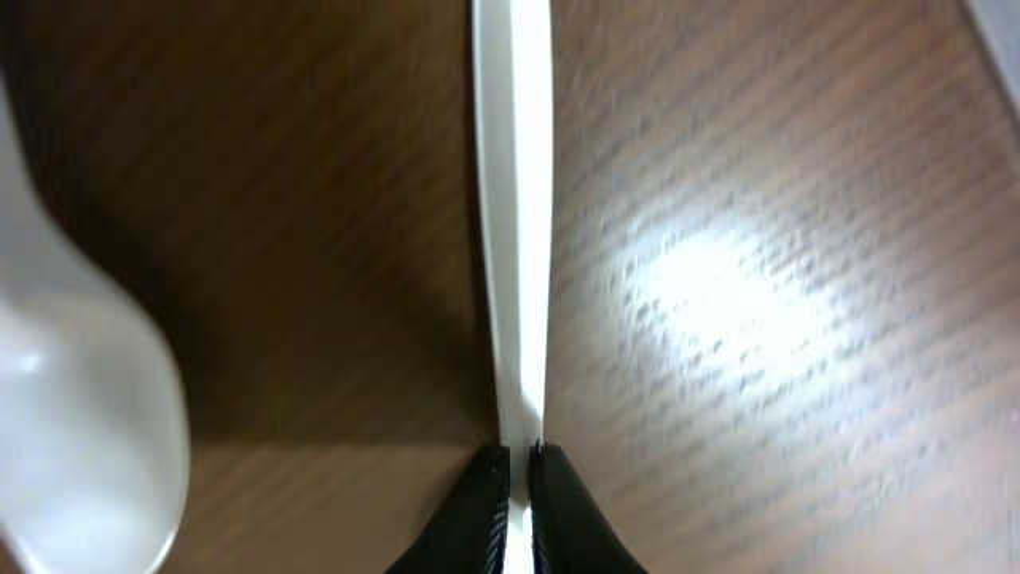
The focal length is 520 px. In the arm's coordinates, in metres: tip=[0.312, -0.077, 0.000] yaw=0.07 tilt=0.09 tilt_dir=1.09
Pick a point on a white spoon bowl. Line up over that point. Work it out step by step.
White spoon bowl: pixel (72, 416)
Where the gripper would land: (507, 440)
Error right in the image ≈ -0.071 m
Error up in the image ≈ 0.016 m
Image right, in the arm's axes = (cos(yaw), sin(yaw)) = (cos(0.07), sin(0.07)) = (0.998, 0.070)
Image up, in the arm's axes = (-sin(yaw), cos(yaw)) = (-0.070, 0.998)
Move = error right · image right + error up · image up = -0.071 · (0.998, 0.070) + 0.016 · (-0.070, 0.998) = (-0.072, 0.011) m
Goal = tip + move = (0.312, -0.077) + (-0.072, 0.011) = (0.240, -0.066) m
Distance to move = √((-0.072)² + 0.011²) = 0.073 m
Lined up before moving (within 0.02 m)? 0.073 ≥ 0.02, so no
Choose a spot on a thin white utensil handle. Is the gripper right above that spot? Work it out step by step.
Thin white utensil handle: pixel (513, 208)
Where the gripper would land: (507, 440)
Error right in the image ≈ 0.000 m
Error up in the image ≈ 0.048 m
Image right, in the arm's axes = (cos(yaw), sin(yaw)) = (cos(0.07), sin(0.07)) = (0.998, 0.070)
Image up, in the arm's axes = (-sin(yaw), cos(yaw)) = (-0.070, 0.998)
Move = error right · image right + error up · image up = 0.000 · (0.998, 0.070) + 0.048 · (-0.070, 0.998) = (-0.003, 0.048) m
Goal = tip + move = (0.312, -0.077) + (-0.003, 0.048) = (0.309, -0.029) m
Distance to move = √((-0.003)² + 0.048²) = 0.048 m
Lined up (within 0.02 m)? 0.048 ≥ 0.02, so no
